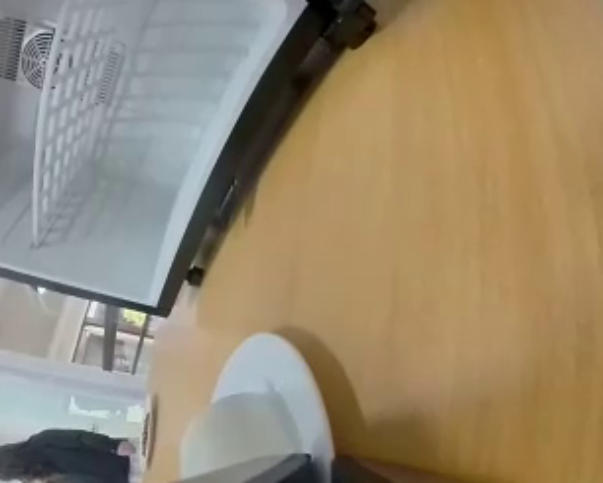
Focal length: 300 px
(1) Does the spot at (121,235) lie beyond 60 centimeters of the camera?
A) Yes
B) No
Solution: B
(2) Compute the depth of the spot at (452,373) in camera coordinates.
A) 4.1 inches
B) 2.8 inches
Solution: B
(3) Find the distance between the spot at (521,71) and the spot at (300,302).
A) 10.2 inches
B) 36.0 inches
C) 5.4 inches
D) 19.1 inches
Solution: C
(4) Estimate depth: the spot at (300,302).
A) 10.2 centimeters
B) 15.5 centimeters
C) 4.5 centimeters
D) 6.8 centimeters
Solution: B
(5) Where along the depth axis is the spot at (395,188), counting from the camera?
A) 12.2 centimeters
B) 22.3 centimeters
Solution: A
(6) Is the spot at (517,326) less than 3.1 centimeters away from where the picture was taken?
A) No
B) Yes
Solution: A
